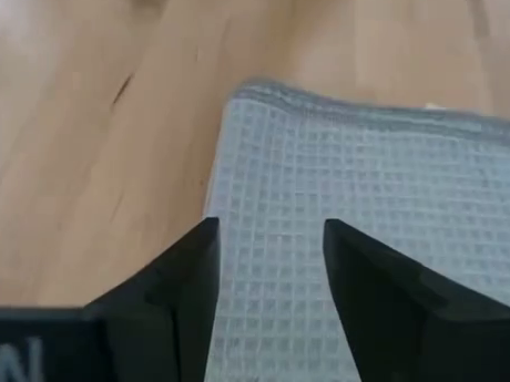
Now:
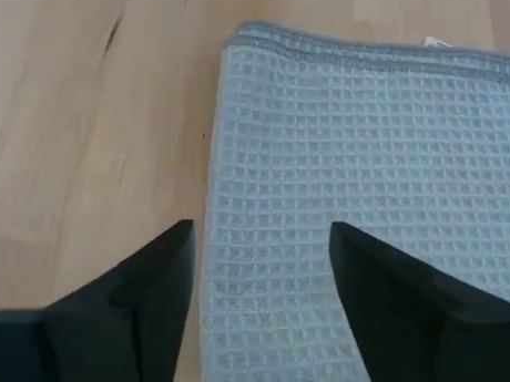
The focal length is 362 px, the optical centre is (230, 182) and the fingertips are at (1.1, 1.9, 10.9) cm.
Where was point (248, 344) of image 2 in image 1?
out of view
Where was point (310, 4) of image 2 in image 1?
[313, 70]
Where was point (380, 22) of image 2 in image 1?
[382, 89]
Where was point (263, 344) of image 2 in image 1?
out of view
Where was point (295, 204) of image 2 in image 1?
[291, 255]
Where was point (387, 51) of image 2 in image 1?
[388, 112]
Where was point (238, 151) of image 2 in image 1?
[234, 196]
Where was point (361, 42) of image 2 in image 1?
[363, 104]
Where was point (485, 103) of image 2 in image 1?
[490, 164]
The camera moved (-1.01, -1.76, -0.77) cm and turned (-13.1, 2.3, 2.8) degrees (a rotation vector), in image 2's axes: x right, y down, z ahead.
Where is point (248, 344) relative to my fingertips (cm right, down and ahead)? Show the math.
Same point in image 1: out of view, so can't triangulate
Estimated depth ≈ 16.4 cm
Right of the camera = (x - centre x) · depth / focal length = (248 - 230) · 16.4 / 362 = 0.8 cm
Down from the camera = (y - centre y) · depth / focal length = (344 - 182) · 16.4 / 362 = 7.3 cm
Offset = (right, down, depth) - fingertips = (0.8, 7.3, 16.4) - (1.1, 1.9, 10.9) = (-0.3, 5.4, 5.5) cm
Between the fingers? no
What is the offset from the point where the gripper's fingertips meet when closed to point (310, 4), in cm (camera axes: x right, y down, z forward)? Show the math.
Same point in image 1: (313, 70)
Lens distortion: small
Without the rotation = (313, 70) rotated by (13.1, -2.3, -2.8) degrees = (298, -32)
Shift in y = -32 - 4 = -36 px
Pixels from centre = -32 - 182 = -214 px
Depth = (focal length · move down - pixels from centre · move ahead) / shift = (362 · (-1.76) - (-214) · (-0.77)) / (-36) = (-637.12 - 164.78) / (-36) = -801.9 / (-36) = 22.3 cm
Right of the camera ≈ 5.0 cm
Down from the camera ≈ -11.1 cm
Offset = (right, down, depth) - fingertips = (5.0, -11.1, 22.3) - (1.1, 1.9, 10.9) = (3.9, -13.0, 11.4) cm
Between the fingers? no
